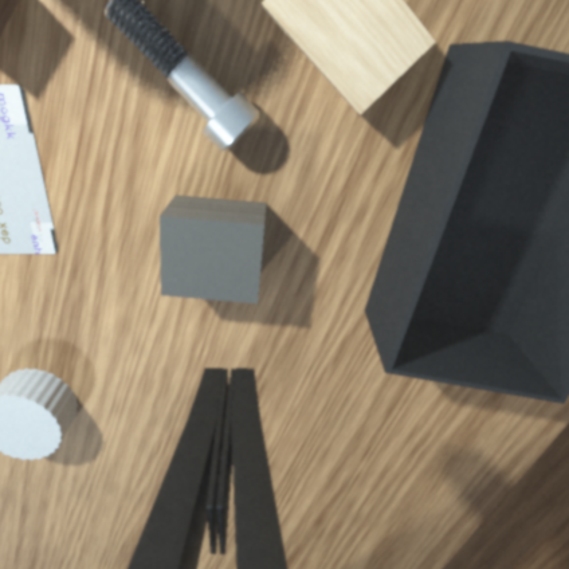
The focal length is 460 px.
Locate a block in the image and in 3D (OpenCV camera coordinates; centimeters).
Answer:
[211,248], at (-3.4, -1.6, 21.2)

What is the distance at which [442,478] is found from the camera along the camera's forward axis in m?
0.327

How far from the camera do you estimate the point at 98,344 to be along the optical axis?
0.277 meters

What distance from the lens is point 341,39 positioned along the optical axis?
183mm

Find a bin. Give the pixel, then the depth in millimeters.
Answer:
[511,223], 242 millimeters

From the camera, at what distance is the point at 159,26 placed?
0.621 feet

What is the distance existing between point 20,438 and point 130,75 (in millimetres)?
221

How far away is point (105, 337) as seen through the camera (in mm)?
275

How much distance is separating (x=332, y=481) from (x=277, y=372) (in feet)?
0.329

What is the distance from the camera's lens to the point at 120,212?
0.240 meters

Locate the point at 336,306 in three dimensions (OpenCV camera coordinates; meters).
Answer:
(0.029, 0.012, 0.266)

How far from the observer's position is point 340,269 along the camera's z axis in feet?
0.839

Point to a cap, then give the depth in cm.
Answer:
(27, 414), 26.8 cm

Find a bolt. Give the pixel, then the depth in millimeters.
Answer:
(183, 70), 192 millimeters

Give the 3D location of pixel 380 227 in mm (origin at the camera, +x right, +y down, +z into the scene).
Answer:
(50, -30, 245)

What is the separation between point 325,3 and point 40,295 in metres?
0.212

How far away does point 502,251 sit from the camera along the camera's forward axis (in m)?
0.249
